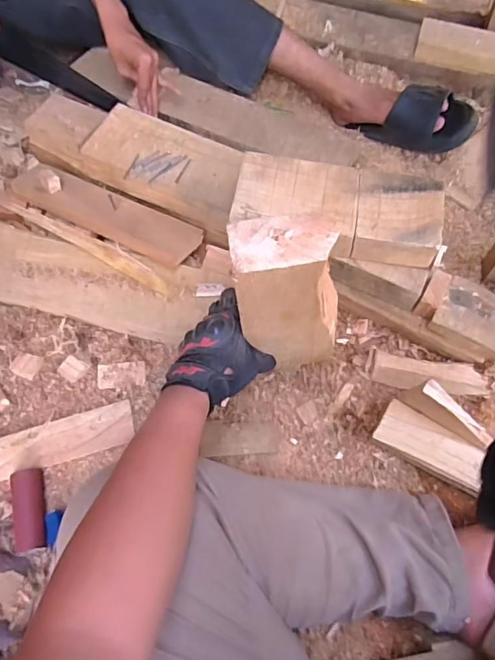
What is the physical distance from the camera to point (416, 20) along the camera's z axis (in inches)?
41.82

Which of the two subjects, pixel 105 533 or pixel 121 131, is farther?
pixel 121 131

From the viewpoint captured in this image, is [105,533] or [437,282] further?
[437,282]

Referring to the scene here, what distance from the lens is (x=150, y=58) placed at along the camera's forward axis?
2.699 ft

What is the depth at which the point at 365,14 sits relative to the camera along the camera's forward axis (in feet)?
3.506

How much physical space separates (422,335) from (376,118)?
0.449 m

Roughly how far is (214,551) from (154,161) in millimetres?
574

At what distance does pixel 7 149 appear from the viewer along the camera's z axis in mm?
881

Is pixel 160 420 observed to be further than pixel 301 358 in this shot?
No

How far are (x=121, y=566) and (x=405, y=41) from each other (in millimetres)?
1134

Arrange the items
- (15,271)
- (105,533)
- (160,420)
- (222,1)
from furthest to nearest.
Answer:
(222,1) > (15,271) > (160,420) > (105,533)

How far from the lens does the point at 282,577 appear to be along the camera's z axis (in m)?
0.484

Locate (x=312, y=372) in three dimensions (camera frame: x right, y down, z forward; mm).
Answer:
(98, 64, 698)

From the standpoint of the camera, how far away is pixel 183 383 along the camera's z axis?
0.496 metres

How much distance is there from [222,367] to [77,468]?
1.004 feet

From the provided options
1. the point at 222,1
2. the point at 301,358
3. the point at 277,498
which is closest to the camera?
the point at 277,498

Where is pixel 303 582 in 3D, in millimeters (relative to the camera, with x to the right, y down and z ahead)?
(60, 270, 488)

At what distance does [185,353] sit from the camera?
1.747ft

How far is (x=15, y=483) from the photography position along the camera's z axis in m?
0.637

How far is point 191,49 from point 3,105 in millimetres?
389

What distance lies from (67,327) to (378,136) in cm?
68.5

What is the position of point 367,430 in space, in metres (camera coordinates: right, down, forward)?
(0.171, 0.144, 0.655)

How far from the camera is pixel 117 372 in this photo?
0.713 metres
